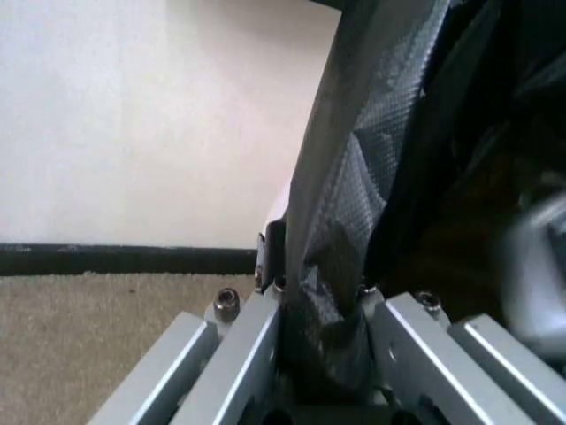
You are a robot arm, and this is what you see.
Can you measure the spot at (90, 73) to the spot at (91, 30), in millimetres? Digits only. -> 39
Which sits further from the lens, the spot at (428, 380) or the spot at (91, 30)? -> spot at (91, 30)
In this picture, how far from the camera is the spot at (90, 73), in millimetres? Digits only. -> 332
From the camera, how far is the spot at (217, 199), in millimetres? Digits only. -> 483
